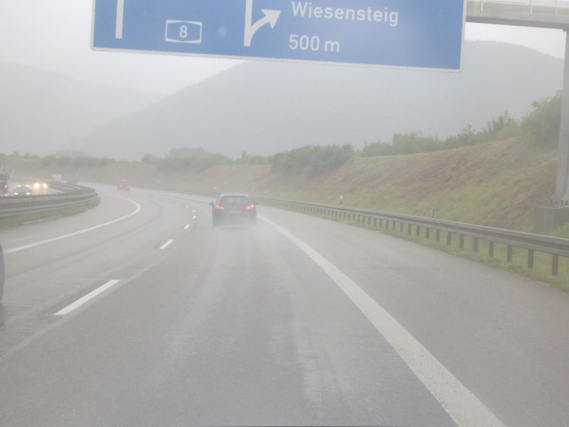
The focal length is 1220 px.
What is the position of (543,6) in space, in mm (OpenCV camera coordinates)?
(7625, -6042, 35736)

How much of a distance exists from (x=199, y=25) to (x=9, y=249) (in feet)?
28.2

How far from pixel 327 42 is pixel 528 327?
10.3m

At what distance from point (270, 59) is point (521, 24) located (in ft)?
24.6

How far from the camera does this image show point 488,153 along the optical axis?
119 feet

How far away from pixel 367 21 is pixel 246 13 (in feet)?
11.7

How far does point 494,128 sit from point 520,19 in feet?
10.7

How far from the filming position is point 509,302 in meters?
36.2

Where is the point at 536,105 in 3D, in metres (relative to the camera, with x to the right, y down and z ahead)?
(7.47, -3.19, 35.99)

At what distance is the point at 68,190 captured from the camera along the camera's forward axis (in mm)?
35907

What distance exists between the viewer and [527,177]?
36.1 metres

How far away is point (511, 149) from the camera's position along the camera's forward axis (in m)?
36.2

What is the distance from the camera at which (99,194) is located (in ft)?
118

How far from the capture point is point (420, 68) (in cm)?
3616

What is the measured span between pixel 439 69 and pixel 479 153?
276 cm

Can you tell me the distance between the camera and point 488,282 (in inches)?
1423

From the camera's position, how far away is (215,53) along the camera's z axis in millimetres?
35900

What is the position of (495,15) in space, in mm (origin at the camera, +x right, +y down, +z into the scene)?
(6225, -5785, 35861)
